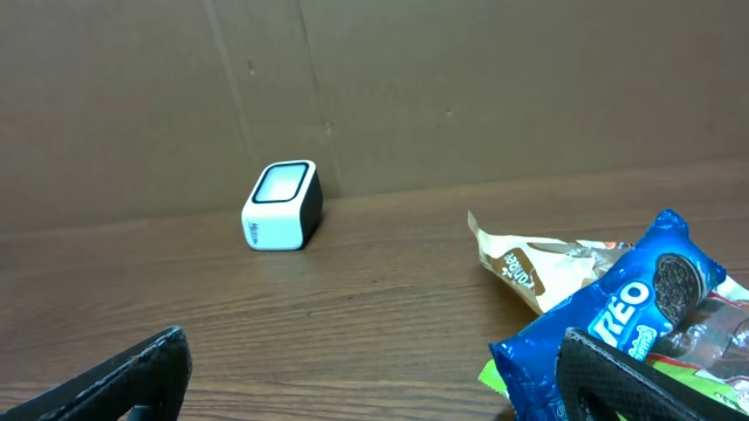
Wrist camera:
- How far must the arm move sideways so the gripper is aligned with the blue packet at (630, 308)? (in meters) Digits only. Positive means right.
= +0.151
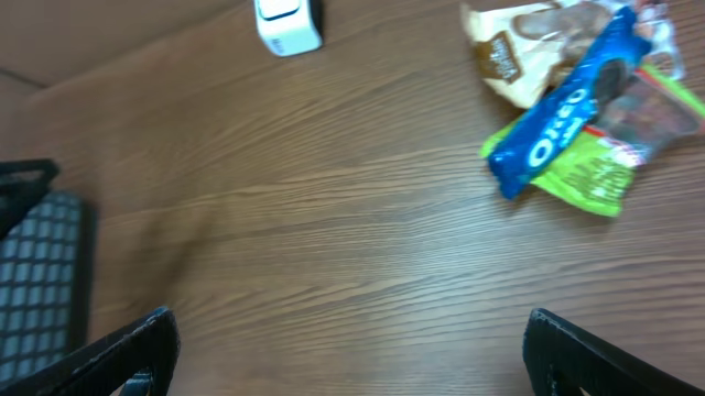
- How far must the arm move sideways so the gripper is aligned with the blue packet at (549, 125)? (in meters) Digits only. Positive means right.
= +0.190
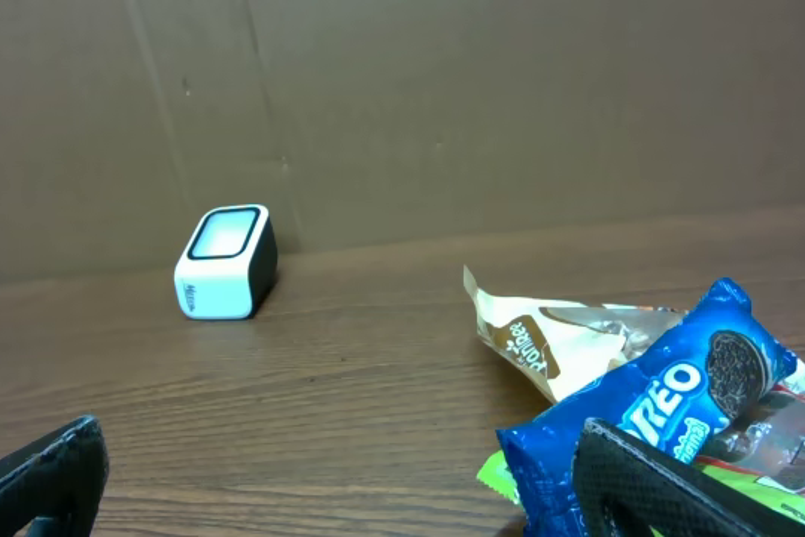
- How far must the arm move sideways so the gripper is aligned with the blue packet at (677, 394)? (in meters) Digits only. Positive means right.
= +0.155
